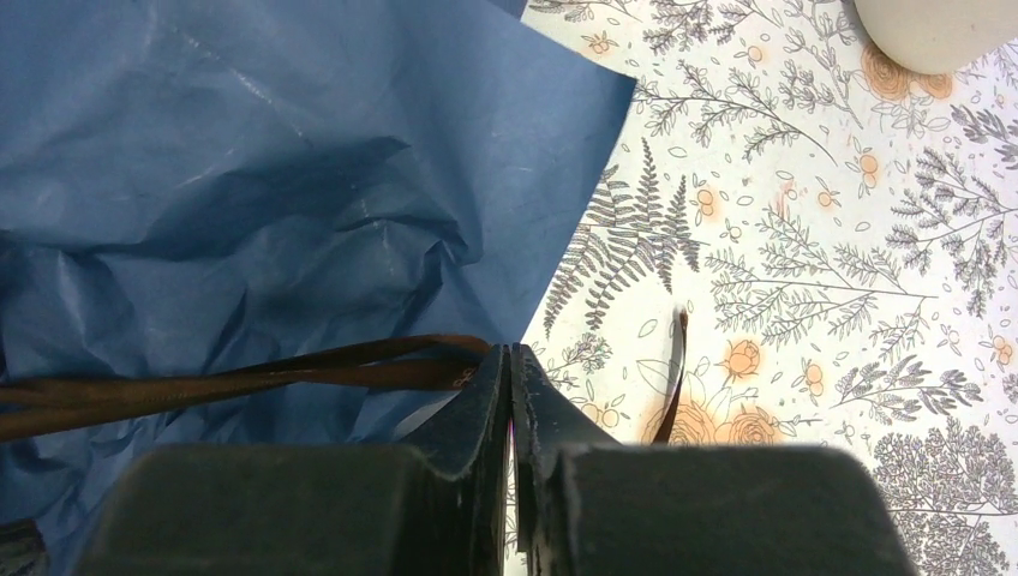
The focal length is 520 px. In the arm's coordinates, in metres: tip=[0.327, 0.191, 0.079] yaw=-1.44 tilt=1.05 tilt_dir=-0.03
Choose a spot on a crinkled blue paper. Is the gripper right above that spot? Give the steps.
Crinkled blue paper: at (298, 171)
Going straight down, the gripper lands at: (466, 363)
Error right in the picture ≈ -0.058 m
Error up in the picture ≈ 0.046 m
Picture right, in the arm's axes = (cos(yaw), sin(yaw)) = (cos(-1.44), sin(-1.44)) = (0.130, -0.991)
Picture up, in the arm's axes = (-sin(yaw), cos(yaw)) = (0.991, 0.130)
Move = error right × picture right + error up × picture up = -0.058 × (0.130, -0.991) + 0.046 × (0.991, 0.130) = (0.038, 0.063) m
Goal = tip + move = (0.327, 0.191) + (0.038, 0.063) = (0.365, 0.254) m
Distance to move = √(0.038² + 0.063²) = 0.074 m
Lined up (within 0.02 m)? 0.074 ≥ 0.02, so no
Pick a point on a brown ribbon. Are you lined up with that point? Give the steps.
Brown ribbon: at (69, 402)
Going straight down, the gripper lands at: (466, 363)
Error right in the picture ≈ -0.112 m
Error up in the picture ≈ -0.011 m
Picture right, in the arm's axes = (cos(yaw), sin(yaw)) = (cos(-1.44), sin(-1.44)) = (0.130, -0.991)
Picture up, in the arm's axes = (-sin(yaw), cos(yaw)) = (0.991, 0.130)
Move = error right × picture right + error up × picture up = -0.112 × (0.130, -0.991) + (-0.011) × (0.991, 0.130) = (-0.025, 0.110) m
Goal = tip + move = (0.327, 0.191) + (-0.025, 0.110) = (0.302, 0.301) m
Distance to move = √((-0.025)² + 0.110²) = 0.113 m
Lined up (within 0.02 m)? 0.113 ≥ 0.02, so no
